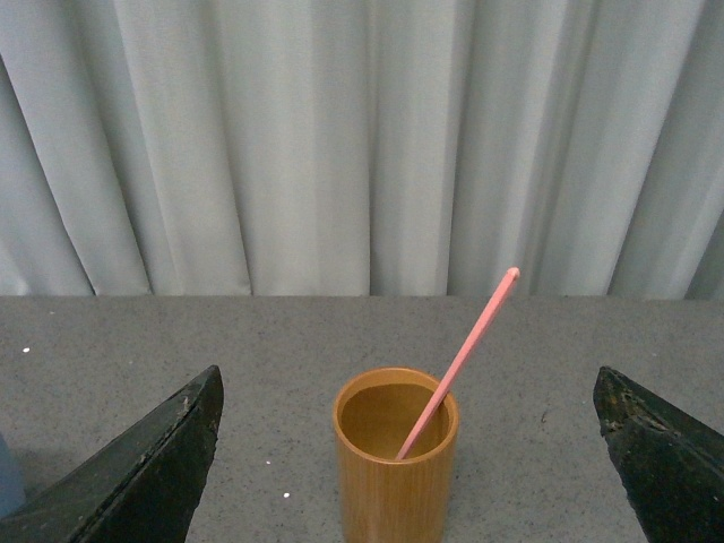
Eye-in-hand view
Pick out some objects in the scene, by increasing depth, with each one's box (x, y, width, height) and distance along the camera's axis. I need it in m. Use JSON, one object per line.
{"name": "orange cup", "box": [333, 368, 126, 175], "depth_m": 0.278}
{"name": "gray curtain", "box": [0, 0, 724, 299], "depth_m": 0.526}

